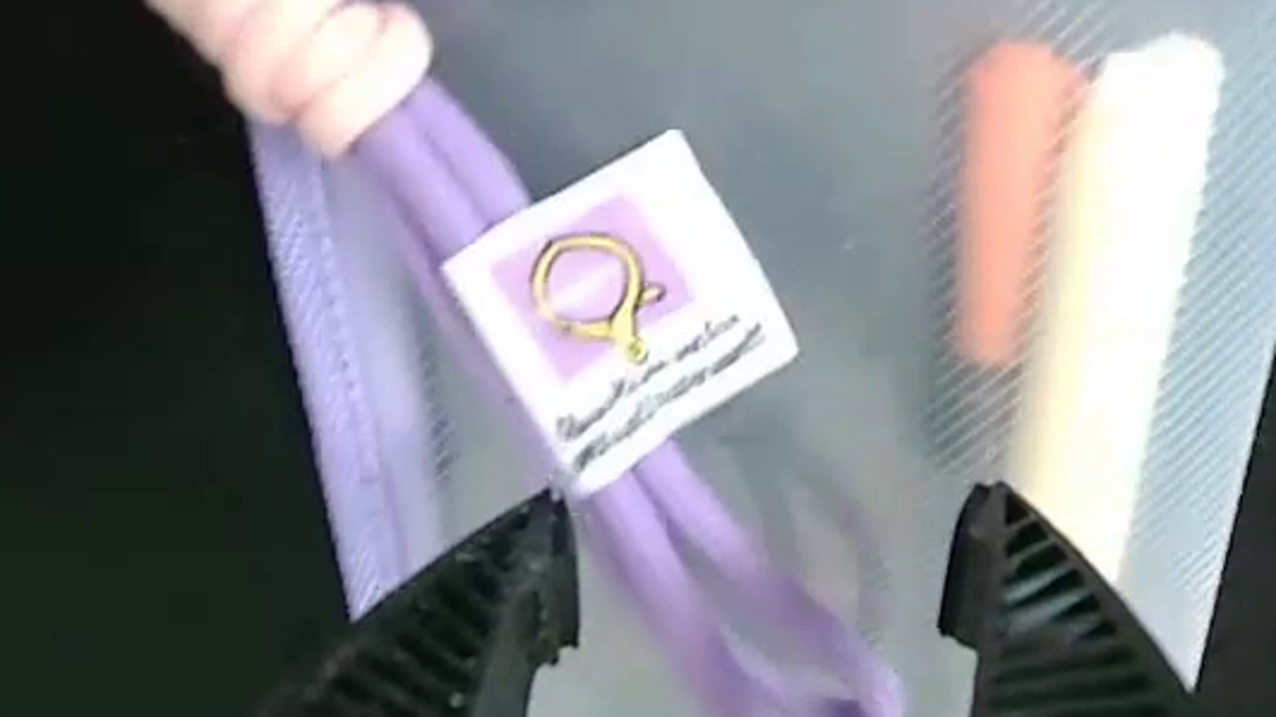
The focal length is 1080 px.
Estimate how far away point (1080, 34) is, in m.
0.148
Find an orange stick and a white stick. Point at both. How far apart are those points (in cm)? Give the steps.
Orange stick: pixel (1010, 197), depth ≈ 15.8 cm
White stick: pixel (1135, 279), depth ≈ 16.3 cm
Offset in the image plane ≈ 2.3 cm
Depth offset = 16.3 − 15.8 = 0.5 cm
Straight-line distance = √(offset in the image plane² + depth offset²) = √(2.3² + 0.5²) = 2.4 cm
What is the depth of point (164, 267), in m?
0.158
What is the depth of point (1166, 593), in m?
0.187
